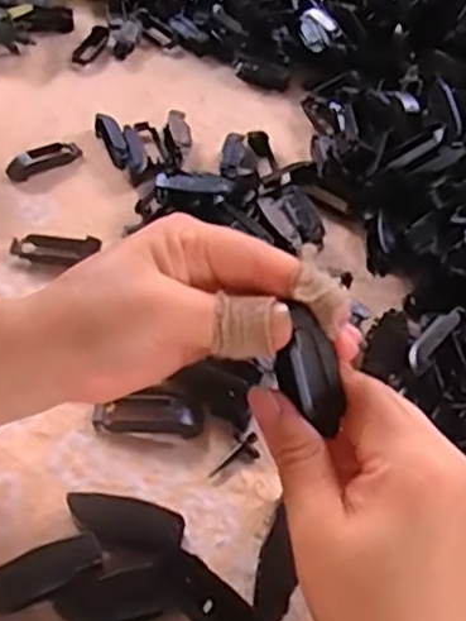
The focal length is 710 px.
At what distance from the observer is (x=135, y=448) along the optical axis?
1.212ft

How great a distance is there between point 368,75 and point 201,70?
0.461 feet

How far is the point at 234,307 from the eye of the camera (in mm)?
266

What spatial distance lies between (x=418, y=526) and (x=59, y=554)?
15.5 cm

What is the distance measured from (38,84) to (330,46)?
24.3 centimetres

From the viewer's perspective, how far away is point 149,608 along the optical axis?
31.6cm

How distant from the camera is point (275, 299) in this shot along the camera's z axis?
10.48 inches

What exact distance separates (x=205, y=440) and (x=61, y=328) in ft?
0.447

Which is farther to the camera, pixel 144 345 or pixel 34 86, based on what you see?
pixel 34 86

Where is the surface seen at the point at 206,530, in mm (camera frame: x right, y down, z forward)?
(-13, 101, 350)

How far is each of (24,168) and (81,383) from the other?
0.242 m

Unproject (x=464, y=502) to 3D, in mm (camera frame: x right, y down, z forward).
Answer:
(77, 63, 256)

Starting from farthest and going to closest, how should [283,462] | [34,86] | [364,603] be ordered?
[34,86]
[283,462]
[364,603]

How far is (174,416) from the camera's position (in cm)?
37.4

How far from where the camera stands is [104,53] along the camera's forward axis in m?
0.580

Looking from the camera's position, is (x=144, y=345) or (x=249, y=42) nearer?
(x=144, y=345)

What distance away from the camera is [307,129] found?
552 mm

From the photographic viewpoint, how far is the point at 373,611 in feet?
0.806

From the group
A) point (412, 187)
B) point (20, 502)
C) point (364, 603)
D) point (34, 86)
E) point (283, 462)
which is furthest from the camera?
point (34, 86)

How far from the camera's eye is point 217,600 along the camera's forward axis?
0.319 metres

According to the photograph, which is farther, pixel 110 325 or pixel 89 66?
pixel 89 66

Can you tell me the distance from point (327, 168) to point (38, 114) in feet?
0.719

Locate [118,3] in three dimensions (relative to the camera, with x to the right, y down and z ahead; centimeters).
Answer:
(-10.7, -28.7, 62.5)
